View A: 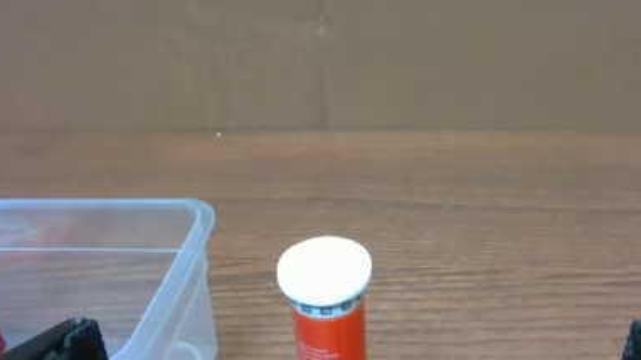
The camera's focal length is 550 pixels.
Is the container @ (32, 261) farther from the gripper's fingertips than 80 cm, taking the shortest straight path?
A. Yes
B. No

B

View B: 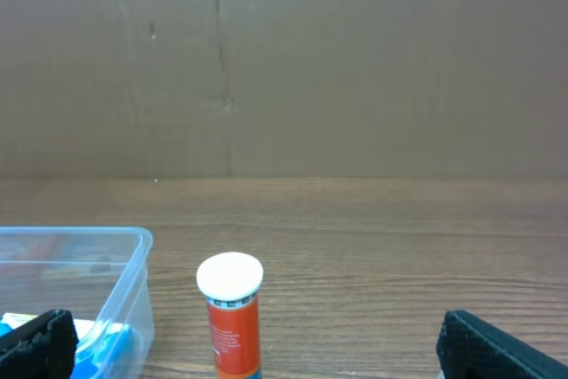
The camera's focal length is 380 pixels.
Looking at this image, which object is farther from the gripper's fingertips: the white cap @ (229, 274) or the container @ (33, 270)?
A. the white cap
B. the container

B

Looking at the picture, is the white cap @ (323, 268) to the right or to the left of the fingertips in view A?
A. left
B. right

A

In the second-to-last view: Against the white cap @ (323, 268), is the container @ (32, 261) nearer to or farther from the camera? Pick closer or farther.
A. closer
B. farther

B

